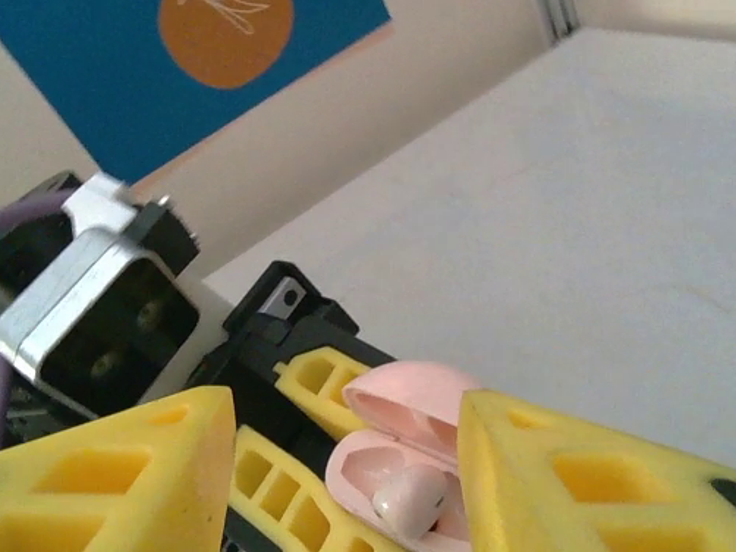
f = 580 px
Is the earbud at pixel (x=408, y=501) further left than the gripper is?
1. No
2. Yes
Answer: 1.
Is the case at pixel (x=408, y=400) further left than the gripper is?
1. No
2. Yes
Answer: 1.
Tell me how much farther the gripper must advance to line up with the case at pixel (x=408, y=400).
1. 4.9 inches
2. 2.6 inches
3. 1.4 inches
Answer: 3.
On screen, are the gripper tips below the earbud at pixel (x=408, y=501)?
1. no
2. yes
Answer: 1.
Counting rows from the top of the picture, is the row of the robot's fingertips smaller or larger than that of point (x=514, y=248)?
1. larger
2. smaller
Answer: 1.
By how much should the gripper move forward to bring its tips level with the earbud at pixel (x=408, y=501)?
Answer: 0.6 inches
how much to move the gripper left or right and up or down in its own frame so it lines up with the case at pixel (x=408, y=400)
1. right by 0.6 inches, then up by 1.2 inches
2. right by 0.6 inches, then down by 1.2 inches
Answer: 2.
